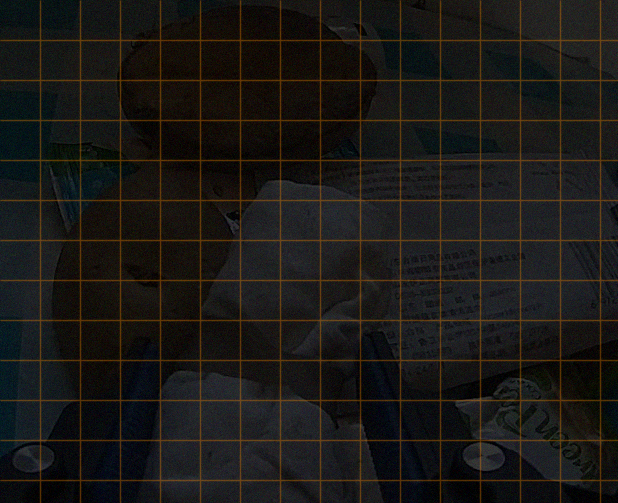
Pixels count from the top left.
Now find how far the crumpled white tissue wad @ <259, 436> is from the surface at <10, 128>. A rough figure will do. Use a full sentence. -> Taking depth into account, the surface at <10, 128> and the crumpled white tissue wad @ <259, 436> are 16 cm apart.
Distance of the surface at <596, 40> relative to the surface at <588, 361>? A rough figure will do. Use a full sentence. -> The 3D distance between the surface at <588, 361> and the surface at <596, 40> comes to 40 cm.
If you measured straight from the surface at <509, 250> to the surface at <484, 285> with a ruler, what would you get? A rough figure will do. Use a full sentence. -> Taking depth into account, the surface at <509, 250> and the surface at <484, 285> are 2 cm apart.
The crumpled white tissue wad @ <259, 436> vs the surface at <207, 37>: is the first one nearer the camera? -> Yes
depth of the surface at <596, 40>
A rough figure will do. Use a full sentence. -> In this image, the depth of the surface at <596, 40> is roughly 46 cm.
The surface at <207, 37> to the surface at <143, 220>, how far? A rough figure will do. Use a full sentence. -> The vector from the surface at <207, 37> to the surface at <143, 220> has a length of 8 cm.
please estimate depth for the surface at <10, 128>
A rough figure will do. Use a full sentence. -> Seen from the camera, the surface at <10, 128> lies at a depth of 19 cm.
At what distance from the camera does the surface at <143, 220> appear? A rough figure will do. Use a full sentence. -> The surface at <143, 220> lies at roughly 14 cm from the camera.
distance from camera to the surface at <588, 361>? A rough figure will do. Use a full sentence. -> The photo places the surface at <588, 361> at a depth of 18 cm.
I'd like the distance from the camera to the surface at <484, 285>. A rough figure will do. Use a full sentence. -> Judging by eye, the surface at <484, 285> is 16 cm from the camera.
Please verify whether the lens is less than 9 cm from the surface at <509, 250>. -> No
